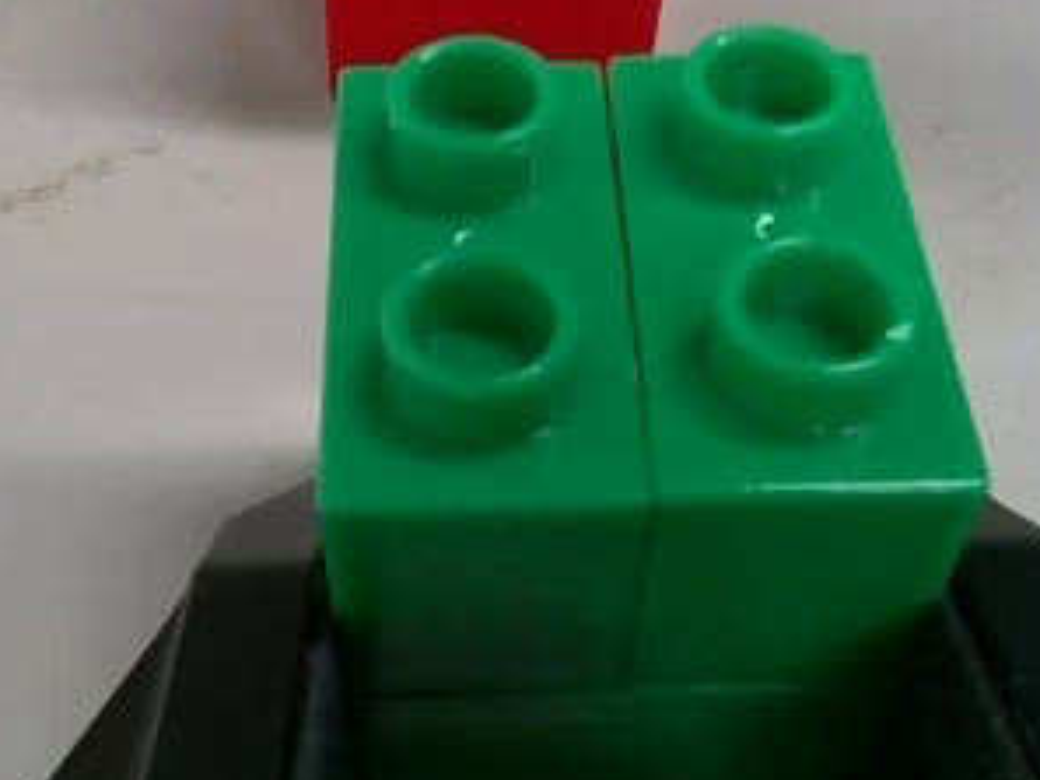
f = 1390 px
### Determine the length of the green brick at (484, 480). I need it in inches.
It's 1.5 inches long.

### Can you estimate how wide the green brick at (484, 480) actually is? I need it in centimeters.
It measures about 1.6 centimeters.

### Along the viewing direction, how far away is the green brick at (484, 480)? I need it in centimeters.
It's roughly 6.9 centimeters from the lens.

